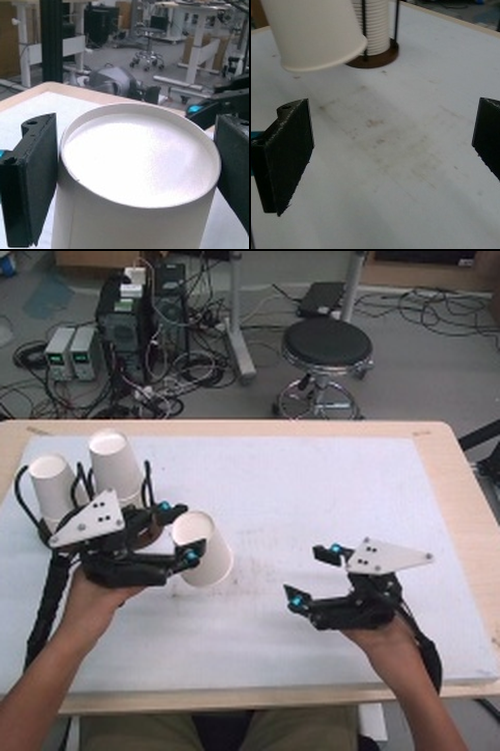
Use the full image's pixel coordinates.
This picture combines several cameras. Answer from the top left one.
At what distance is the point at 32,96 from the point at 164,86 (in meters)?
2.133

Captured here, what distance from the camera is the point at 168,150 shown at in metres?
0.102

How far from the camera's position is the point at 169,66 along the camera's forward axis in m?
3.454

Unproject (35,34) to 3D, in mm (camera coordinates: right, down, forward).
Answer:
(-715, -723, 2276)

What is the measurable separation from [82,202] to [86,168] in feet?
0.035

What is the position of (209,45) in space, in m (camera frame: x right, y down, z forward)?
(0.823, -0.775, 2.848)

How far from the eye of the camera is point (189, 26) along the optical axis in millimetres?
5040

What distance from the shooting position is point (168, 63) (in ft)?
11.593

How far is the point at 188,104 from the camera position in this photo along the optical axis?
235.7cm

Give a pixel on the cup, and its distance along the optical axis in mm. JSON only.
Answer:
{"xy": [134, 198], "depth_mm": 80}

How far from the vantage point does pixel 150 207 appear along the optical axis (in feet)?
0.256

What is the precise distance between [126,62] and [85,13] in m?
1.075

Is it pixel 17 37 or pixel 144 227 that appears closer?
pixel 144 227

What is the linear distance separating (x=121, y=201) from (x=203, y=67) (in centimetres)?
339.3

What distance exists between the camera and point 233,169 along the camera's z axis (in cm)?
9.3

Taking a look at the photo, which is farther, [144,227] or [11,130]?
[11,130]

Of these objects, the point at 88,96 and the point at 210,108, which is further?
the point at 88,96

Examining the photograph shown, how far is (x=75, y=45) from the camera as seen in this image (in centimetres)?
260.6
